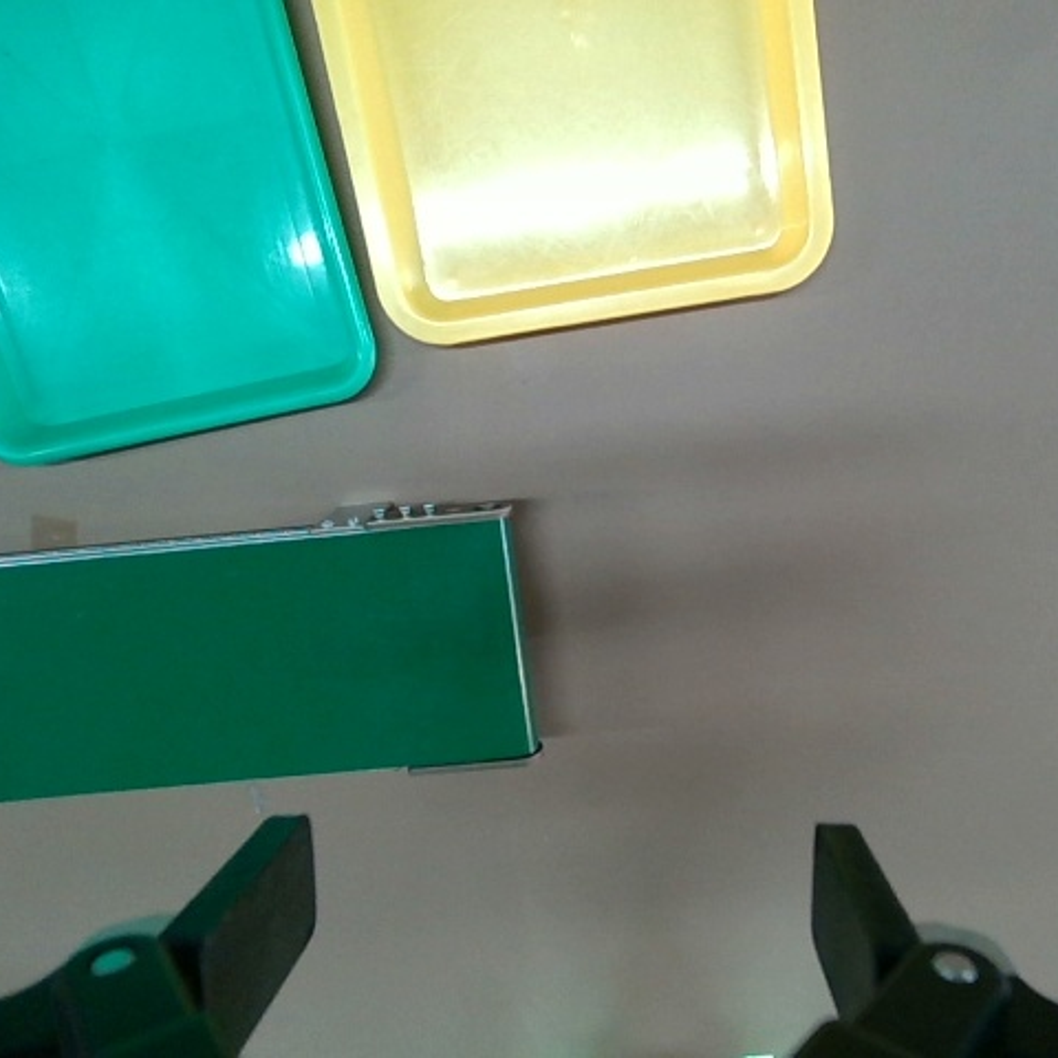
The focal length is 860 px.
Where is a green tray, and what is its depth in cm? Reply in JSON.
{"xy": [135, 270], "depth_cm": 51.2}
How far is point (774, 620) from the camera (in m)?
0.573
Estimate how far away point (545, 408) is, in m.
0.536
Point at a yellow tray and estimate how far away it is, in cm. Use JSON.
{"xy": [567, 164], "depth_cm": 49.8}
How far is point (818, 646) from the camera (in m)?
0.578
